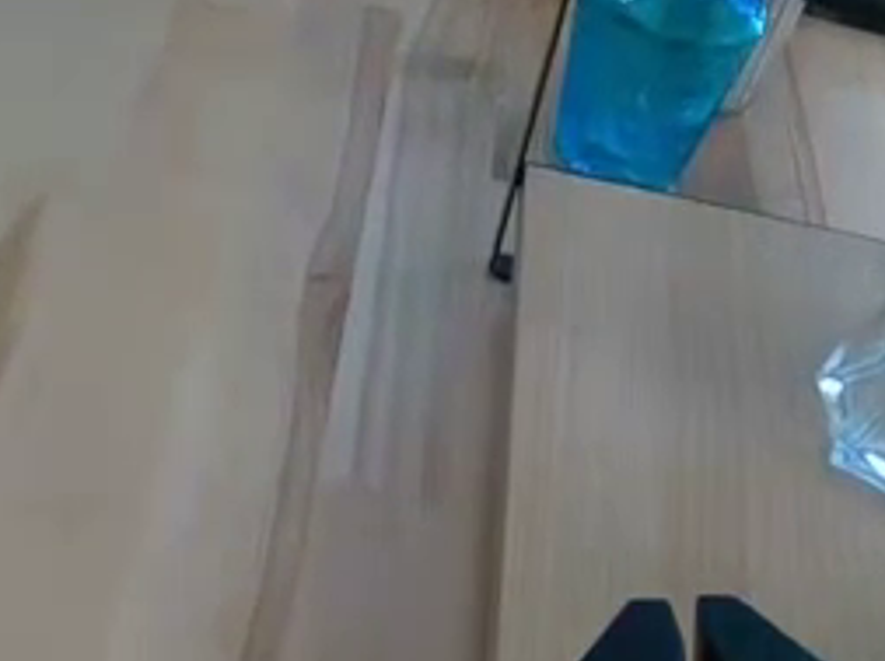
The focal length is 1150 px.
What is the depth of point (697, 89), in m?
0.421
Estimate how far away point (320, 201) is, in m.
0.410
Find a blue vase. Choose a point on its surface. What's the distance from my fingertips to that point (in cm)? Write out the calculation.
Where the fingertips would meet: pixel (689, 648), depth ≈ 10.9 cm
Blue vase: pixel (669, 26), depth ≈ 40.1 cm
Forward = object depth - fingertip depth = 40.1 - 10.9 = 29.2 cm
Right of the fingertips ≈ 2.2 cm
Down from the fingertips ≈ -16.9 cm
Straight-line distance = sqrt(forward^2 + right^2 + down^2) = sqrt(29.2^2 + 2.2^2 + (-16.9)^2) = 33.8 cm
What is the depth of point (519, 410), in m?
0.316
